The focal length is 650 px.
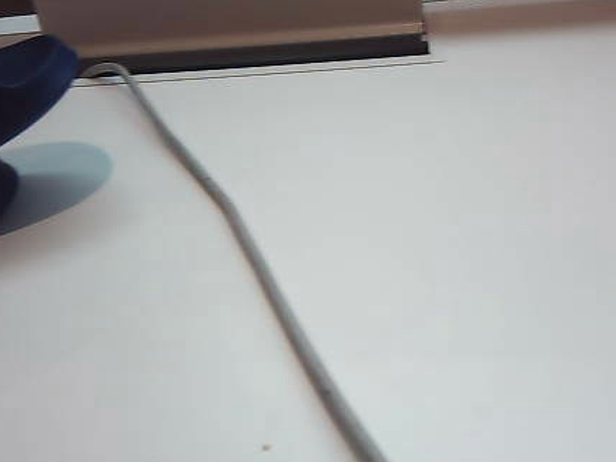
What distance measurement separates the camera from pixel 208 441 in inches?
9.62

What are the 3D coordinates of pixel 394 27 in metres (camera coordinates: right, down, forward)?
(0.079, -0.185, 0.600)

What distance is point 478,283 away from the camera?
0.30 m

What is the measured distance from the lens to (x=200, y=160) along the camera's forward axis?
1.408 ft

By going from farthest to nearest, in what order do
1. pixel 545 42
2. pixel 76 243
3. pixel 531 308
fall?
pixel 545 42 > pixel 76 243 > pixel 531 308

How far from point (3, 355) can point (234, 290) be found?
4.22 inches

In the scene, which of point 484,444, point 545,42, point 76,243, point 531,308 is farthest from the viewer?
point 545,42

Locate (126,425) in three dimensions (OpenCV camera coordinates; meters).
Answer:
(-0.072, 0.077, 0.256)

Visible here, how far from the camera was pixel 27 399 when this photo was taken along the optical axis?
10.80 inches

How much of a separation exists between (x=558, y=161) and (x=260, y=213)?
175mm

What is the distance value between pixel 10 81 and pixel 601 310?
309 mm

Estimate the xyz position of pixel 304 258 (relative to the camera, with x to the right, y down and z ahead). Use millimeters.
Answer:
(-2, 14, 329)

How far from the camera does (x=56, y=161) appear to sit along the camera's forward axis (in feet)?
1.49

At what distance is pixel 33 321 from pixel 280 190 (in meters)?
0.15

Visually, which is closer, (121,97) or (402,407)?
(402,407)

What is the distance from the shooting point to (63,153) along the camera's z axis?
0.46 metres

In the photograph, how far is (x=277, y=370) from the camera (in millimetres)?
270

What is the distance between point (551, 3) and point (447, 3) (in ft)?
0.32

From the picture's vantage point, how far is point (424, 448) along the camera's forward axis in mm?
229

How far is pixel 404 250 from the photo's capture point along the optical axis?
0.33 metres

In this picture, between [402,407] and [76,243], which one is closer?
[402,407]

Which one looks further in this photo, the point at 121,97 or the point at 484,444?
the point at 121,97

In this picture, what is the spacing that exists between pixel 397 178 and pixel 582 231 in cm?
10.9
